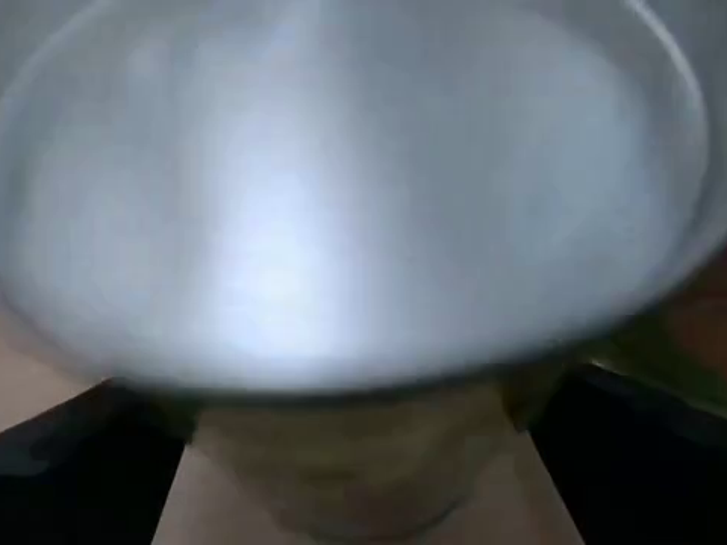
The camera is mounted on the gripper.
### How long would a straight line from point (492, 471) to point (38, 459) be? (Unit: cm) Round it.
Roughly 13 centimetres.

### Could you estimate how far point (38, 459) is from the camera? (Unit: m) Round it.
Around 0.05 metres.

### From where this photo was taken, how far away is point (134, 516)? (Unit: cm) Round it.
I'd estimate 7 centimetres.

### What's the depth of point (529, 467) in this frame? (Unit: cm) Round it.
Somewhere near 16 centimetres.

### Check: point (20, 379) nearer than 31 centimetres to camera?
yes

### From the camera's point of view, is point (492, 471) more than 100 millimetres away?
yes

